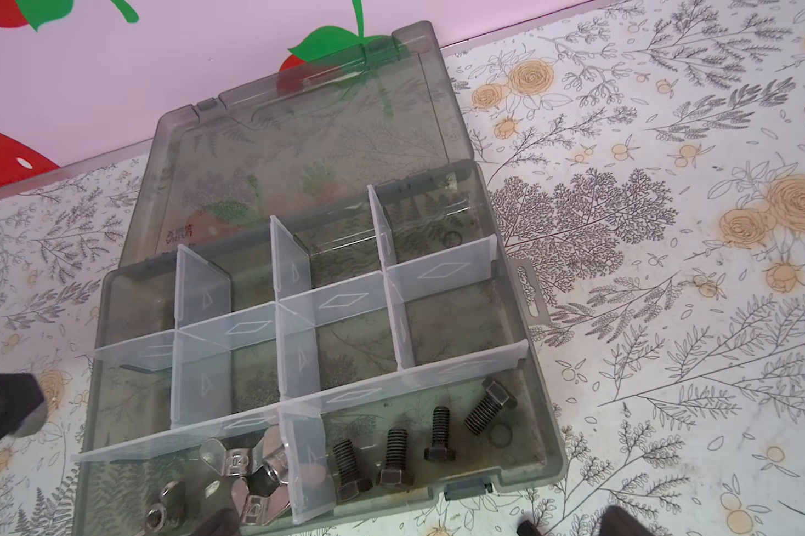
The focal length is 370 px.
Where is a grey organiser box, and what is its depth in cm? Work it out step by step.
Position in the image: (340, 318)
Endpoints: (97, 333), (502, 249)
Size in the image = sqrt((502 - 97)^2 + (333 - 249)^2) = 414 px
Physical size ≈ 29.9 cm
Depth = focal length * physical size / size in the image = 370 * 29.9 / 414 = 26.7 cm
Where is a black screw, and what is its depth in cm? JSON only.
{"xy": [438, 453], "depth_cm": 22.7}
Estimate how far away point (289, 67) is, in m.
0.39
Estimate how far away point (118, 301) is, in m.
0.29
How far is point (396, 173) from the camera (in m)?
0.33
